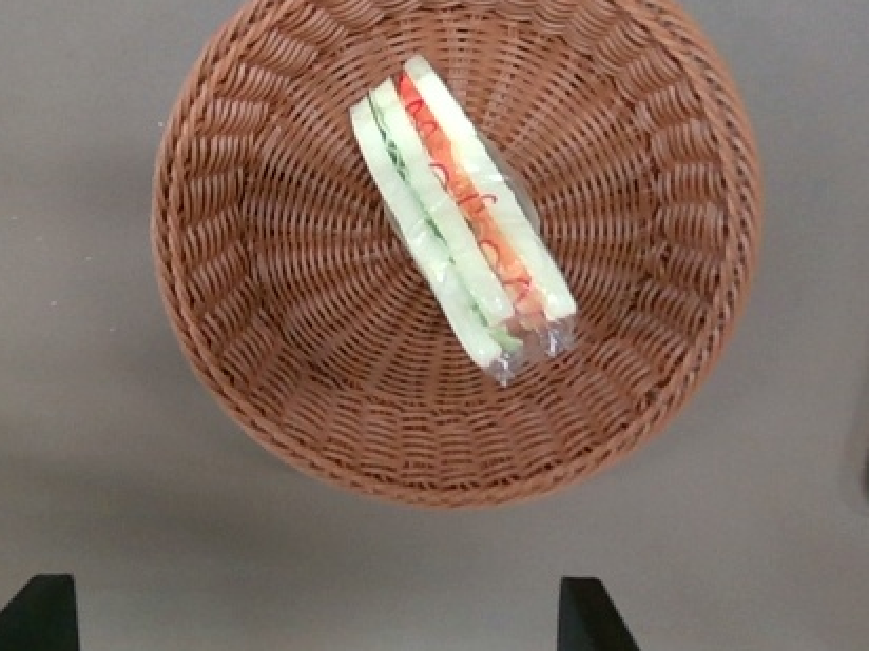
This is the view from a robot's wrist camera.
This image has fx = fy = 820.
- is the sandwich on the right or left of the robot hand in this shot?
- Right.
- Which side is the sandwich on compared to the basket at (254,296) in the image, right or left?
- Right.
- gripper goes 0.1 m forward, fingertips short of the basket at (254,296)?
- Yes.
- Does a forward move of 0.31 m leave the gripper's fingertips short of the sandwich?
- No.
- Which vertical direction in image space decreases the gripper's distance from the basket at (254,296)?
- Up.
